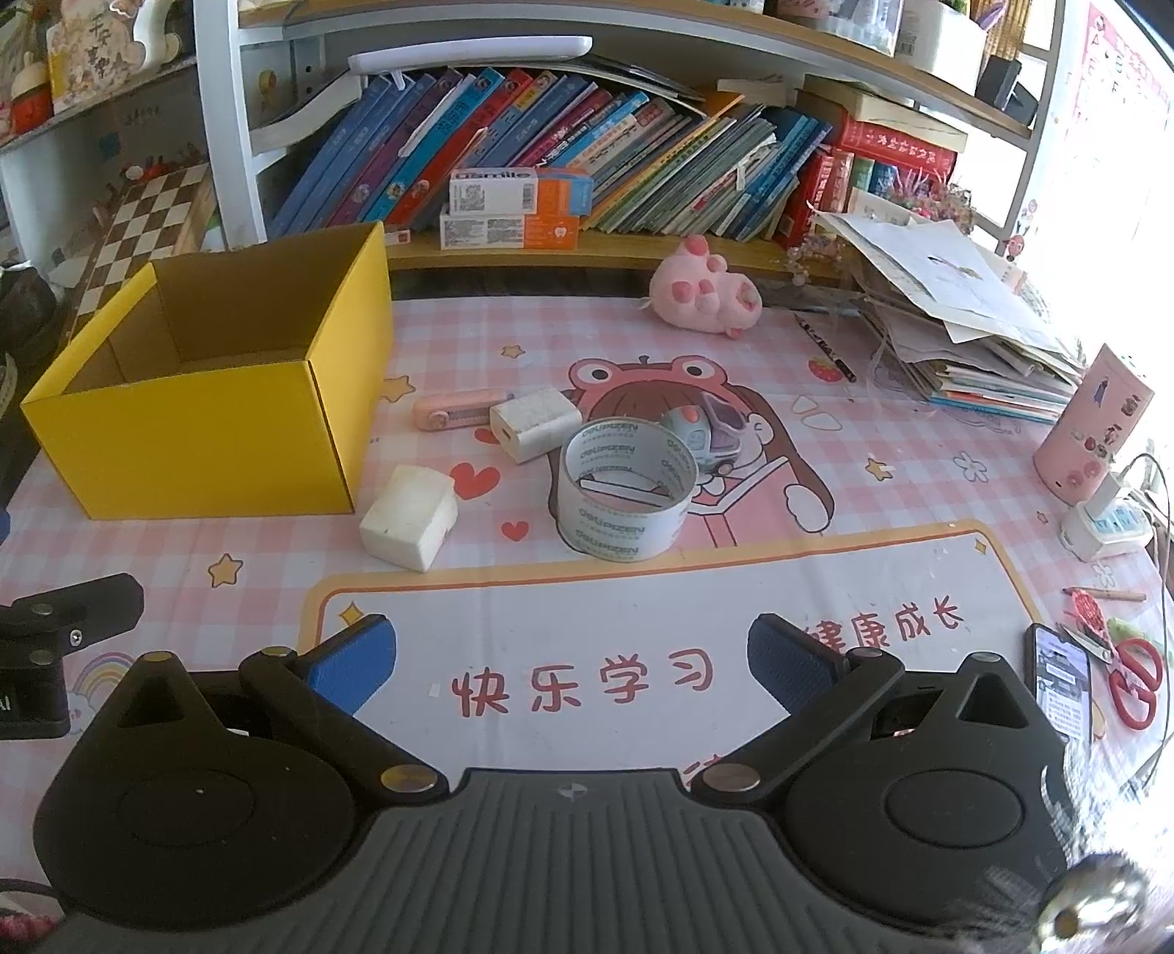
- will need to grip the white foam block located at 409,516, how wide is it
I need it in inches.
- A gripper closing on the white foam block located at 409,516 needs an opening of about 1.8 inches.
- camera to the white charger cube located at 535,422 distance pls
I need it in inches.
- The camera is separated from the white charger cube located at 535,422 by 14.4 inches.
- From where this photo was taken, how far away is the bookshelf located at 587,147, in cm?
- Seen from the camera, the bookshelf located at 587,147 lies at a depth of 50.9 centimeters.
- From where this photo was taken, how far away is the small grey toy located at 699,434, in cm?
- From where the picture was taken, the small grey toy located at 699,434 is about 35.6 centimeters away.
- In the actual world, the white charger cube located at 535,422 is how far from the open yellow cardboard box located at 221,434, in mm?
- distance from the white charger cube located at 535,422 to the open yellow cardboard box located at 221,434 is roughly 202 millimeters
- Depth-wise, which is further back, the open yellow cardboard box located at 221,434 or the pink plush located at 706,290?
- In terms of distance to the camera, between the open yellow cardboard box located at 221,434 and the pink plush located at 706,290 the larger belongs to the pink plush.
